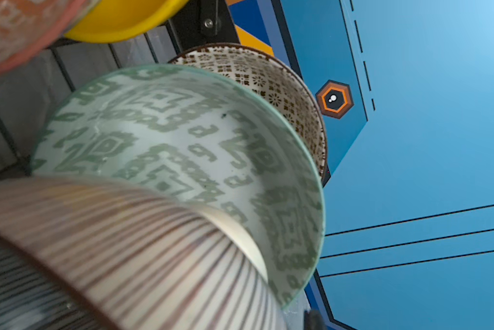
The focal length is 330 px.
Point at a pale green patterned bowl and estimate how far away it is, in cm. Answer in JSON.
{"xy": [173, 129], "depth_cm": 16.2}
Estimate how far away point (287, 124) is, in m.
0.119
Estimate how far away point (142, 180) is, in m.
0.168
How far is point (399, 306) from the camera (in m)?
0.522
